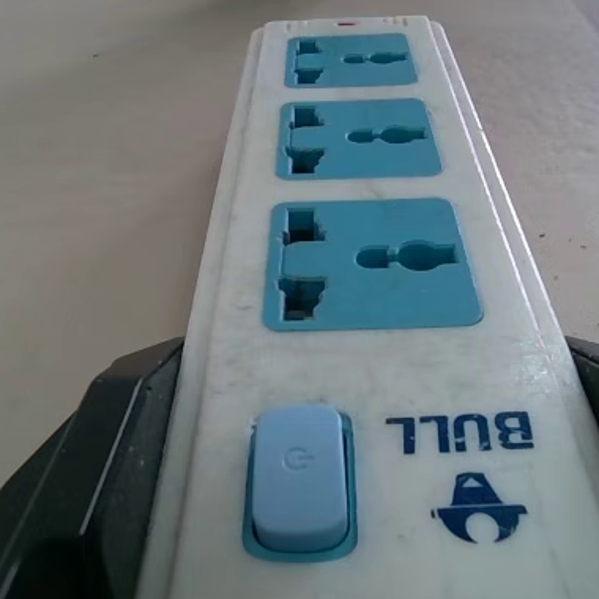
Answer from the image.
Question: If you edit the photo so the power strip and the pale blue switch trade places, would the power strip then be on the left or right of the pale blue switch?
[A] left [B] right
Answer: A

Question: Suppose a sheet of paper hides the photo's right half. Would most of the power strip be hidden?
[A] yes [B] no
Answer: A

